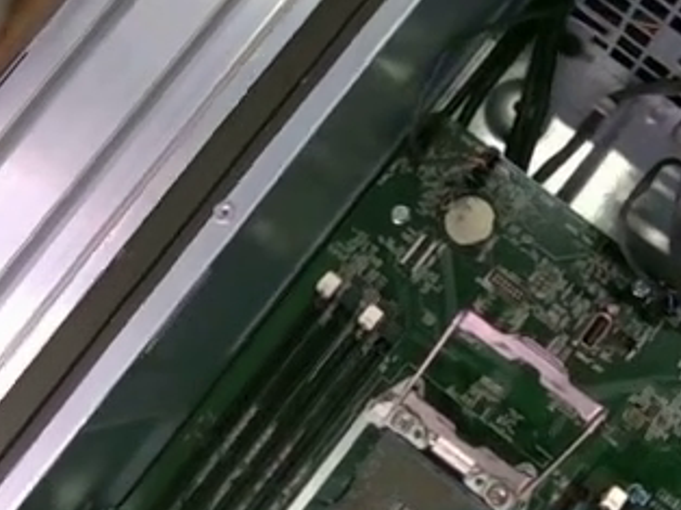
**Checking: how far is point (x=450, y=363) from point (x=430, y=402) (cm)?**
1.8 cm

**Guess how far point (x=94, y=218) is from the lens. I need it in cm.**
38.4 cm

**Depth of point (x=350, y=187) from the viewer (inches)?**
13.0 in

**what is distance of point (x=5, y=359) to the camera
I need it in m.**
0.381 m

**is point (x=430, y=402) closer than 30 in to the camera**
yes

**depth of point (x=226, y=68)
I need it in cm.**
38.6 cm

